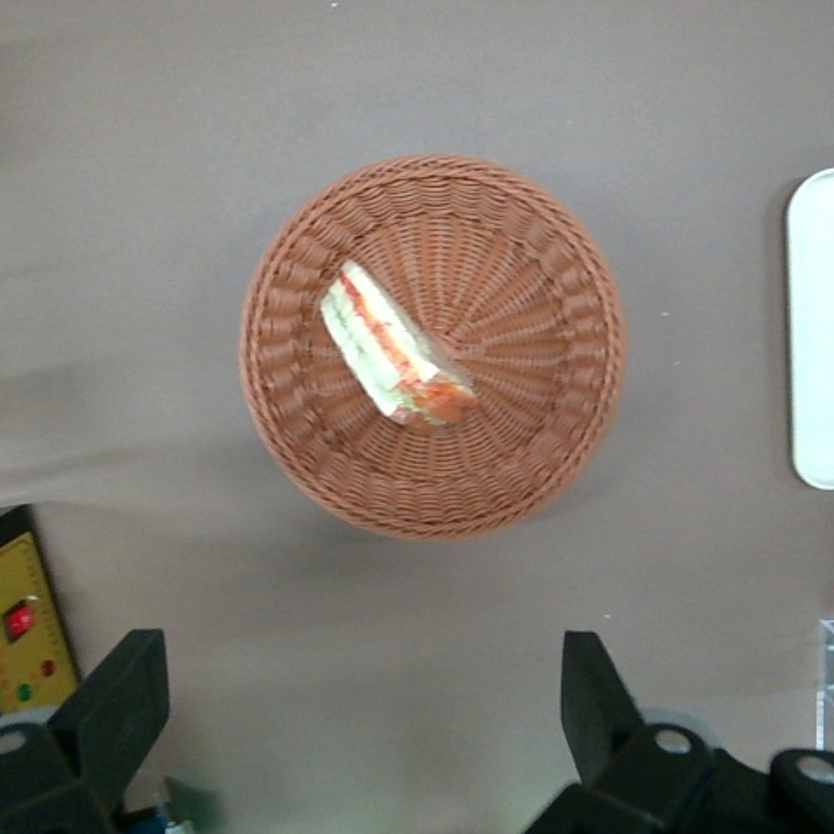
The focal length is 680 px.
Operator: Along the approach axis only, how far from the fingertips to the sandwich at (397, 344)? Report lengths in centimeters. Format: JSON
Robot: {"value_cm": 31}
